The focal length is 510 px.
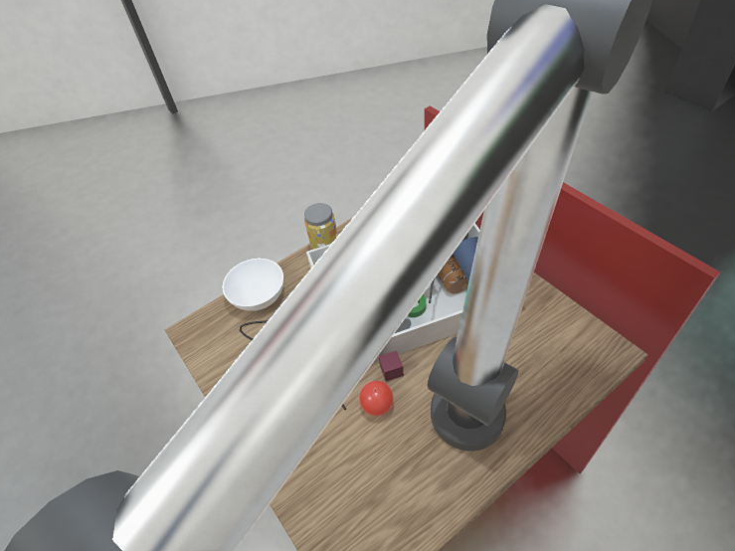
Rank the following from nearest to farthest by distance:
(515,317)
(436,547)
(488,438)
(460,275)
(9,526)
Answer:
(515,317), (436,547), (488,438), (460,275), (9,526)

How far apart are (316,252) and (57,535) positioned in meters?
0.929

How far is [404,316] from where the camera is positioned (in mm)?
391

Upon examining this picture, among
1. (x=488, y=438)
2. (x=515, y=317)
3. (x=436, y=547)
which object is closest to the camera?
(x=515, y=317)

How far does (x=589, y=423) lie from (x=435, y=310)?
67.1 cm

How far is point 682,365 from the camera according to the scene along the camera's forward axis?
6.201 ft

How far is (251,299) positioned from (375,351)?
2.917ft

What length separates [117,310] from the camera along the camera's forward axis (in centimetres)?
227.9

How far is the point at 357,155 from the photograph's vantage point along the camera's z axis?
2.852 metres

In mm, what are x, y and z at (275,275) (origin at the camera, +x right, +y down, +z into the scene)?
(-222, -2, 1227)

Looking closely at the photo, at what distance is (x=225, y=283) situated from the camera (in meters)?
1.190

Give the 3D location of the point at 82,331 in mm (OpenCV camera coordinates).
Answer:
(-1261, 247, 2220)

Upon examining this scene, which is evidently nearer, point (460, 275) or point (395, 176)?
point (395, 176)

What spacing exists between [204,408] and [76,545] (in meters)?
0.104

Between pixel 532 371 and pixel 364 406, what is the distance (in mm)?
351

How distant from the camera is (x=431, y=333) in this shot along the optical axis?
1075 mm

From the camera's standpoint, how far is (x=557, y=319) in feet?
3.653

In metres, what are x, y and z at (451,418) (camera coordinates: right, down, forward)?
(0.154, 0.264, 0.949)

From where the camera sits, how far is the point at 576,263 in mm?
1162

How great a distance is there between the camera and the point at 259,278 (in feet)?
4.085

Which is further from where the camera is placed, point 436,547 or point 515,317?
point 436,547

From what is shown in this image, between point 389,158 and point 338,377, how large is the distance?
256.6cm
